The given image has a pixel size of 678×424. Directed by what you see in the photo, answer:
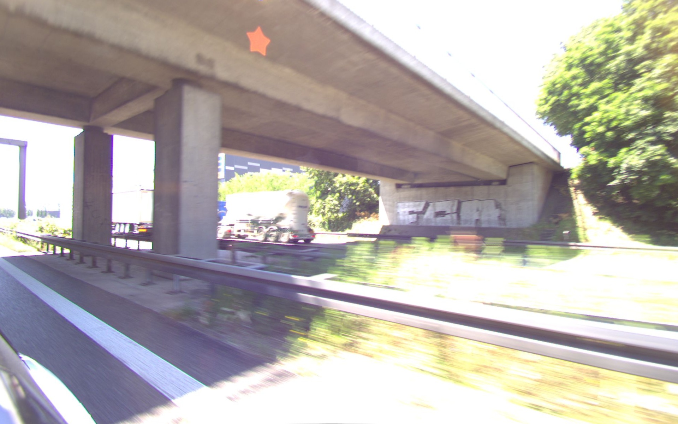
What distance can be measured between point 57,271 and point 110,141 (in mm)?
6228

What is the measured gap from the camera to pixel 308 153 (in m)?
22.0

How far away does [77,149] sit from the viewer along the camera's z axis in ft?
45.5

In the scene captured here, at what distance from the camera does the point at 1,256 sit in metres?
13.2

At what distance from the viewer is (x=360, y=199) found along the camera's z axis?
36095 millimetres

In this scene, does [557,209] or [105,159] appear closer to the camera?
[105,159]

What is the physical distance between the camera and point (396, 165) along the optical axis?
91.3 feet

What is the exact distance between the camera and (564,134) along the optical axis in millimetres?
30063

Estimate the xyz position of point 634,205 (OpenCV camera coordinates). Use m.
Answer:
(19.46, -0.31, 22.82)

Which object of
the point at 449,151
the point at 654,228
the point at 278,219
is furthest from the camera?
the point at 654,228

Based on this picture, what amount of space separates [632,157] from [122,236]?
26.9m

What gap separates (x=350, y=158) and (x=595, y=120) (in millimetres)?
15673

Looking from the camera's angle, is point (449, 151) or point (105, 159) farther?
point (449, 151)

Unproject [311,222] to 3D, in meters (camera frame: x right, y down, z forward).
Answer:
(-1.50, 0.71, 23.37)

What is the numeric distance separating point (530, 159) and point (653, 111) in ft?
21.9

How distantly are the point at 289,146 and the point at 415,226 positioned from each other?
1557 cm

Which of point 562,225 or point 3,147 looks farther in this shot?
point 3,147

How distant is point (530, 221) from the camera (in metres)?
25.6

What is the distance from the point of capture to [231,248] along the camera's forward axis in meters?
9.16

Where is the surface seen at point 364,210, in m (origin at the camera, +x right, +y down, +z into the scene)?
(3.37, -0.04, 38.75)

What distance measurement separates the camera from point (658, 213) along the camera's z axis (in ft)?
71.9

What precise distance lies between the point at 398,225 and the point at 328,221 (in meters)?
11.1

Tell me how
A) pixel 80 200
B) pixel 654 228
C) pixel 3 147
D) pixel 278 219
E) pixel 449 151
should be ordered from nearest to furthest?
pixel 278 219 → pixel 80 200 → pixel 449 151 → pixel 654 228 → pixel 3 147
